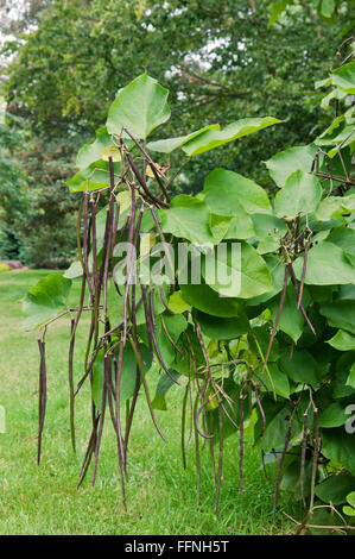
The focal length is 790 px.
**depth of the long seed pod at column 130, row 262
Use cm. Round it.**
~150cm

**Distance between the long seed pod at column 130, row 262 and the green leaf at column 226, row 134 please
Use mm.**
~336mm

